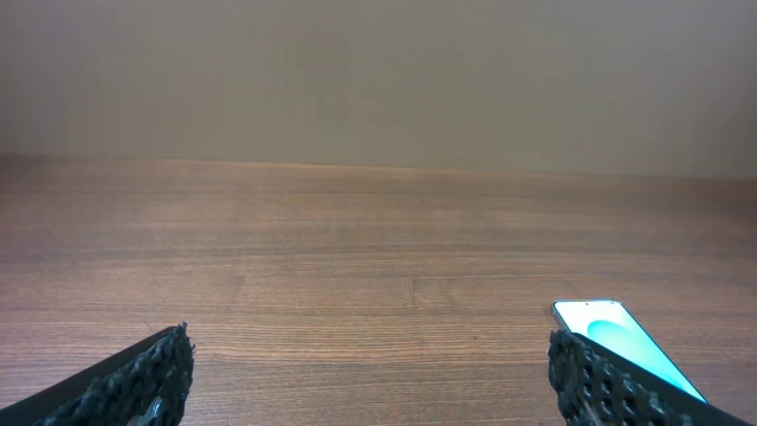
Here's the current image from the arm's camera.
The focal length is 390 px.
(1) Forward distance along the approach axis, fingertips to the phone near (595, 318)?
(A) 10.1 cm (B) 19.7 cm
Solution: (B)
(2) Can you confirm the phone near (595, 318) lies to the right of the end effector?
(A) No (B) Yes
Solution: (B)
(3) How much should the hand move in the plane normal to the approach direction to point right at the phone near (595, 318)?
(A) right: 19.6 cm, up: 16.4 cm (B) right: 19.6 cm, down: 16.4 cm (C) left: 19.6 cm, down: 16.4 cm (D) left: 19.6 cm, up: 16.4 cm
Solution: (B)
